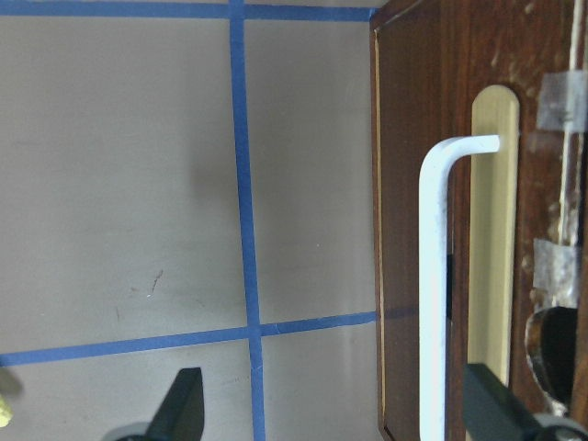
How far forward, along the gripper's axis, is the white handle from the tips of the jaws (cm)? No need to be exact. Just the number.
3
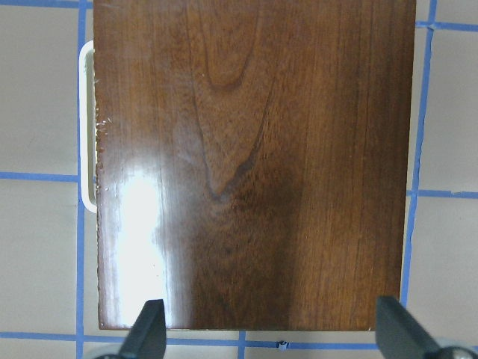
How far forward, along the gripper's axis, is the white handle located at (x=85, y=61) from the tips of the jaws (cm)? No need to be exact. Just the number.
23
